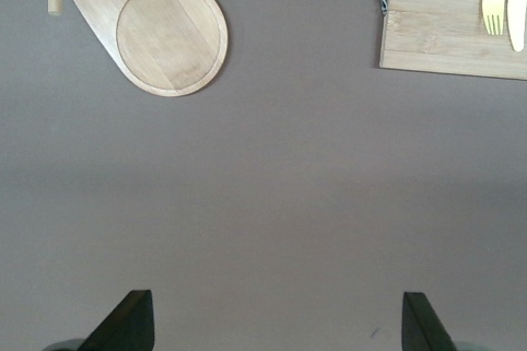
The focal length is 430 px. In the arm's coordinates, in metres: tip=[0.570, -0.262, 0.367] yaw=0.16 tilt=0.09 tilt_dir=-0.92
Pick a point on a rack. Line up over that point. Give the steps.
Rack: pixel (153, 25)
Where the gripper would land: (283, 157)
Error right in the picture: about -0.144 m
Error up in the picture: about 0.160 m
Picture right, in the arm's axes = (cos(yaw), sin(yaw)) = (cos(0.16), sin(0.16)) = (0.987, 0.159)
Picture up, in the arm's axes = (-sin(yaw), cos(yaw)) = (-0.159, 0.987)
Move = error right * picture right + error up * picture up = -0.144 * (0.987, 0.159) + 0.160 * (-0.159, 0.987) = (-0.168, 0.135) m
Target = tip + move = (0.570, -0.262) + (-0.168, 0.135) = (0.402, -0.127) m
Distance to move = sqrt((-0.168)^2 + 0.135^2) = 0.216 m
Already lined up (within 0.02 m)? 0.216 >= 0.02, so no
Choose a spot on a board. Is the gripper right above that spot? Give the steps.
Board: pixel (453, 9)
Where the gripper would land: (283, 157)
Error right in the picture: about 0.202 m
Error up in the picture: about 0.172 m
Picture right, in the arm's axes = (cos(yaw), sin(yaw)) = (cos(0.16), sin(0.16)) = (0.987, 0.159)
Picture up, in the arm's axes = (-sin(yaw), cos(yaw)) = (-0.159, 0.987)
Move = error right * picture right + error up * picture up = 0.202 * (0.987, 0.159) + 0.172 * (-0.159, 0.987) = (0.172, 0.202) m
Target = tip + move = (0.570, -0.262) + (0.172, 0.202) = (0.742, -0.060) m
Distance to move = sqrt(0.172^2 + 0.202^2) = 0.265 m
Lined up (within 0.02 m)? 0.265 >= 0.02, so no
